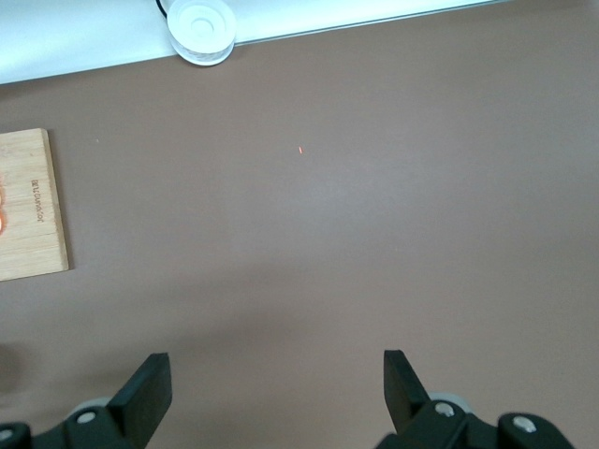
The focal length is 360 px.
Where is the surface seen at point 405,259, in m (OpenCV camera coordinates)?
(0.172, 0.056, 0.601)

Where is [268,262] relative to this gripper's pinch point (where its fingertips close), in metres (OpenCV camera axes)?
(-0.045, 0.000, 0.436)

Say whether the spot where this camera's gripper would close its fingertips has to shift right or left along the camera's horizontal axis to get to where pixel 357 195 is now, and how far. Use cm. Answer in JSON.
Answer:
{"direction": "right", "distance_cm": 10.2}

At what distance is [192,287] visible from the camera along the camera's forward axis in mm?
599

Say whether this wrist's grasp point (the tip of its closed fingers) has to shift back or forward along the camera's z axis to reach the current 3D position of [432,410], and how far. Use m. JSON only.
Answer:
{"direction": "back", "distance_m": 0.060}

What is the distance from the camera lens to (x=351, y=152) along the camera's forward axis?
1.977 ft

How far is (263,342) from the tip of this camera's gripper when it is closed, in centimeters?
45.8

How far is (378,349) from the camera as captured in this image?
59.9cm

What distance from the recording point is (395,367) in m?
0.132

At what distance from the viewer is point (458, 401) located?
598mm

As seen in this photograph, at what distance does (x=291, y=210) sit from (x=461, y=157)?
0.978 feet

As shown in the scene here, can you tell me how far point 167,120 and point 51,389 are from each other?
487 millimetres

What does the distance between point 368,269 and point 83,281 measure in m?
0.473

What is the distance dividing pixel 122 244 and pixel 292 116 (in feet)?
1.163

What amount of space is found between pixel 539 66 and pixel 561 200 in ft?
0.750

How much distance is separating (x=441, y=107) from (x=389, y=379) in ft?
1.862

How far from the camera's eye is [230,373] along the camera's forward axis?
0.597m

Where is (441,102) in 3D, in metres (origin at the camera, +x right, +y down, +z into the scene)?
(0.234, -0.207, 0.604)

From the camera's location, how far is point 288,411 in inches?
23.49

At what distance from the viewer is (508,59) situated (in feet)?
1.984

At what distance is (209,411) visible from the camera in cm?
59.6

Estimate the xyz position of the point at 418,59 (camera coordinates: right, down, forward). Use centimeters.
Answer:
(19.6, -28.0, 60.4)
